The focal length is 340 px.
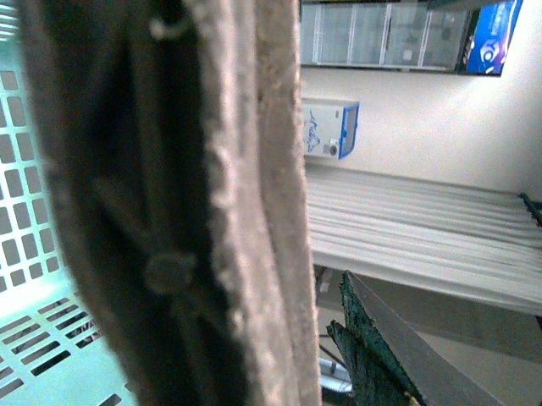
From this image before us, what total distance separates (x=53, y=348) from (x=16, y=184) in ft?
0.422

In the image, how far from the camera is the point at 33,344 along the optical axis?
255mm

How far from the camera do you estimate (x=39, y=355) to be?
0.248m

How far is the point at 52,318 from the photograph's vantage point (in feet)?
0.904

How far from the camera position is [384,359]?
0.070m

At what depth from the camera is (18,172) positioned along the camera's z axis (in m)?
0.258

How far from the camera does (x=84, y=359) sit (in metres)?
0.245

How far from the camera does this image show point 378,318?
0.076m

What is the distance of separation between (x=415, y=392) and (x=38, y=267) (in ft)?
1.044

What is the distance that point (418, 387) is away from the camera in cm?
5.8

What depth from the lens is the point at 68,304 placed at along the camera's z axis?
0.945ft

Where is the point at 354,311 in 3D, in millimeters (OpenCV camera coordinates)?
(21, 26, 84)

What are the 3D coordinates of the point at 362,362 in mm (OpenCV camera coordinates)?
(22, 37, 80)

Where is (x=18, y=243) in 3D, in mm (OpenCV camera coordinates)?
(-203, 29, 269)
